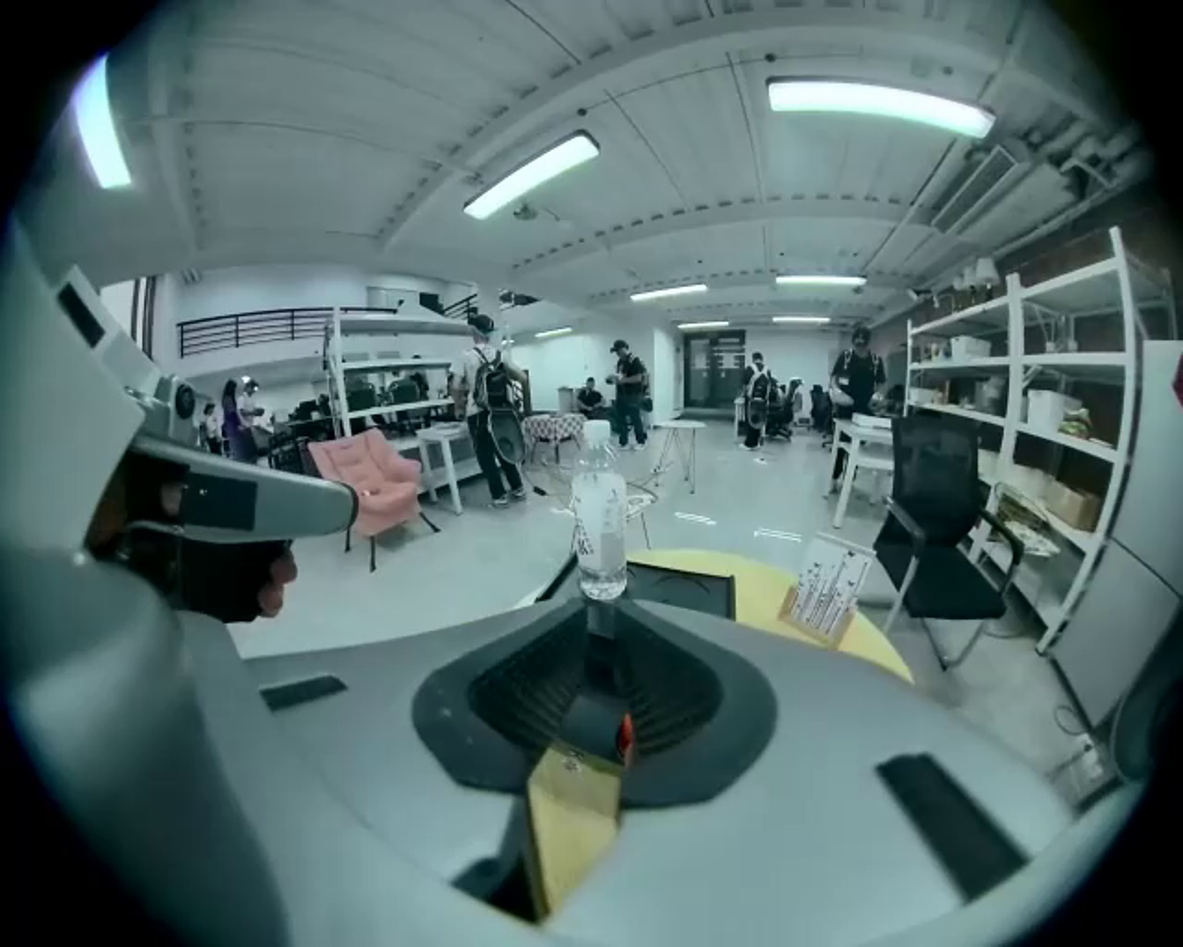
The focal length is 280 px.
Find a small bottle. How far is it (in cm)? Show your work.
Position in the image: (597, 491)
Edge pixels: (575, 510), (625, 510)
Apparent span = 625 - 575 = 50 px
Physical span ≈ 5.7 cm
Distance from the camera = focal length * physical span / apparent span = 280 * 5.7 / 50 = 31.9 cm
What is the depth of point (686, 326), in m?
5.231
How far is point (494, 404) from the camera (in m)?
2.140
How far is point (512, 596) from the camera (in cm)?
142.9
